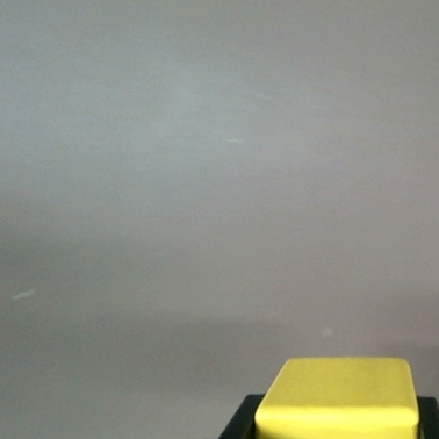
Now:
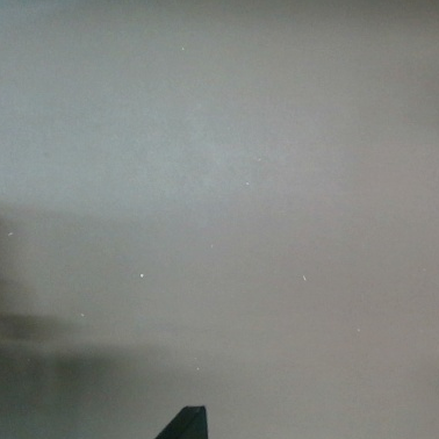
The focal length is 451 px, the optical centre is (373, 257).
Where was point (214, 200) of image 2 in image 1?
[170, 165]
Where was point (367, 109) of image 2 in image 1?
out of view
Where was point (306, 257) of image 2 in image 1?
[334, 290]
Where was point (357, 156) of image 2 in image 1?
out of view
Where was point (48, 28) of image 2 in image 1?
out of view
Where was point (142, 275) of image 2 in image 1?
[24, 292]
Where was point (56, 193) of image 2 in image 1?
out of view
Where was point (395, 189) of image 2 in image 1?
out of view
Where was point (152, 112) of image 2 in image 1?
out of view
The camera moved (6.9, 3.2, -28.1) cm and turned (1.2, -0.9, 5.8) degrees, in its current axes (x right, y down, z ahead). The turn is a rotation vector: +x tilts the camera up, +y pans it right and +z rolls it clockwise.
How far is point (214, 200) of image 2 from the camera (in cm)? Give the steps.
Match in image 1: (170, 165)
Lens distortion: small
With the camera's turn undone = (170, 165) rotated by (-1.2, 0.9, -5.8) degrees = (171, 196)
Disparity in x = 171 - 214 = -43 px
Pixels from centre = 171 - 373 = -202 px
Depth = (focal length · move right - pixels from centre · move ahead) / disparity = (451 · 6.9 - (-202) · (-28.1)) / (-43) = (3111.9 - 5676.2) / (-43) = -2564.3 / (-43) = 59.6 cm
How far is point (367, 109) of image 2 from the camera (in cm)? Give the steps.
Match in image 1: out of view, so can't triangulate
Estimated depth ≈ 57.0 cm
